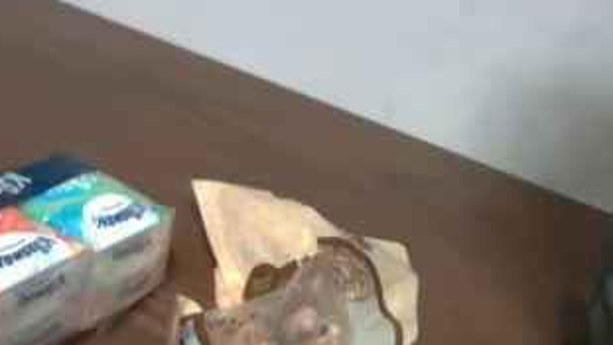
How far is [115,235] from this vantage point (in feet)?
1.000

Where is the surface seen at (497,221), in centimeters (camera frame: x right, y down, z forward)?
(16.1, 4.1, 52.1)

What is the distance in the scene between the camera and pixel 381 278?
38.4cm

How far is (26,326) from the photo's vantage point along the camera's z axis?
27.6cm

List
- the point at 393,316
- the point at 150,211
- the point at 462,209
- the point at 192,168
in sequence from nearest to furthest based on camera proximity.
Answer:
the point at 150,211
the point at 393,316
the point at 192,168
the point at 462,209

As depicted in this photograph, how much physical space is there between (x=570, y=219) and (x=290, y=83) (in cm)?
29.7

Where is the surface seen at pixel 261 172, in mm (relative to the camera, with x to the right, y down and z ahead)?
(-32, 1, 494)

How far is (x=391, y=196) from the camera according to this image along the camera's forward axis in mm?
513

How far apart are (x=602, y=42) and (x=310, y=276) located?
36.3cm

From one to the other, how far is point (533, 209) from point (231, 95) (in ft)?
0.952

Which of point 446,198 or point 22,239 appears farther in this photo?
point 446,198

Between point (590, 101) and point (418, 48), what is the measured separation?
164mm

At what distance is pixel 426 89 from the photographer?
60.0 cm

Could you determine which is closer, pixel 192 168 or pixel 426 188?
pixel 192 168

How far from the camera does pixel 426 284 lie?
422 millimetres

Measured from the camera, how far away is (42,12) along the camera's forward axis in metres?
0.636

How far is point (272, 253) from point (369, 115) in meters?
0.308

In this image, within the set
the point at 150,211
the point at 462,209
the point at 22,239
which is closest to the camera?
the point at 22,239

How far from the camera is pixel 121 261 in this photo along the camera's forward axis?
0.312m

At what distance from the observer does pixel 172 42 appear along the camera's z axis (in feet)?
2.155

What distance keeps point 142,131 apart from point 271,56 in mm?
176

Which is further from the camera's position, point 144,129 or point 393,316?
point 144,129

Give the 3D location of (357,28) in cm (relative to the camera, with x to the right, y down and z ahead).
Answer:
(4.9, -13.1, 59.5)
